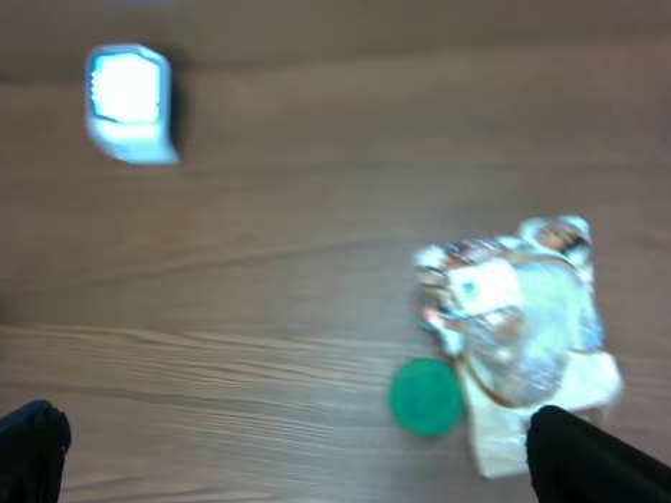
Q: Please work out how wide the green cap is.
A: 6 cm
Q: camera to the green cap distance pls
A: 40 cm
